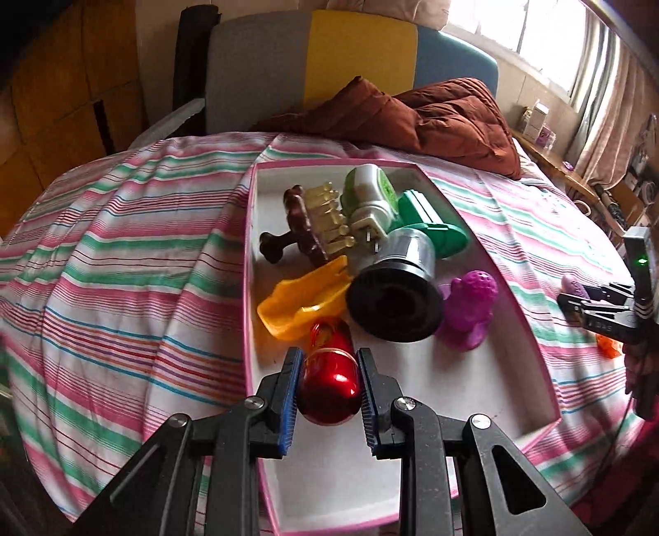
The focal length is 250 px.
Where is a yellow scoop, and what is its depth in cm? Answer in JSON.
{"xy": [305, 301], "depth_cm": 14.9}
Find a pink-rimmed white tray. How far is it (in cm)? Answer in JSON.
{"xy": [531, 351], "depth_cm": 13.5}
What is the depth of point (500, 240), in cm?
25.8
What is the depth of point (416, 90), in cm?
49.5
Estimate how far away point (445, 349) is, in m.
0.160
